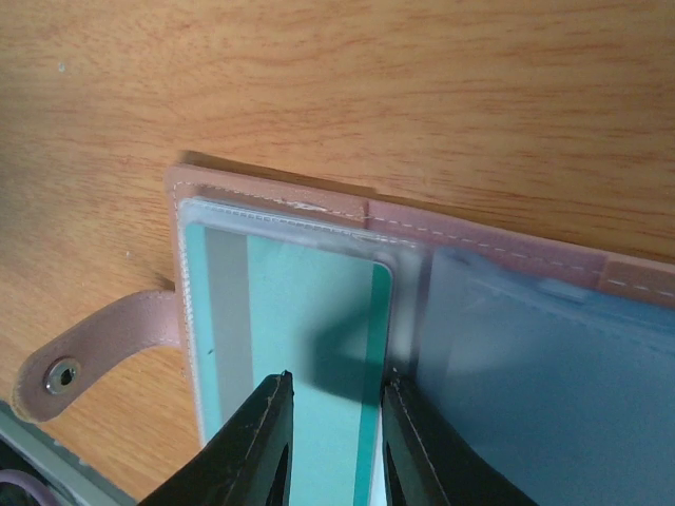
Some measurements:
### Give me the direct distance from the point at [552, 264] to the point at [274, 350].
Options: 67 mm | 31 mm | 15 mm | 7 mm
67 mm

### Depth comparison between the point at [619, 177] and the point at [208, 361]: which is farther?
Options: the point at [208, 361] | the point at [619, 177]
the point at [208, 361]

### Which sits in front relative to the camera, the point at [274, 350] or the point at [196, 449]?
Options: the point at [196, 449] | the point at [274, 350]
the point at [274, 350]

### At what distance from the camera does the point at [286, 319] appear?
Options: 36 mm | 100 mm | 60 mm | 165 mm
100 mm

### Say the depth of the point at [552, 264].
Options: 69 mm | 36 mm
69 mm

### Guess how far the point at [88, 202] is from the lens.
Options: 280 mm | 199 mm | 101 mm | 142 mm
142 mm

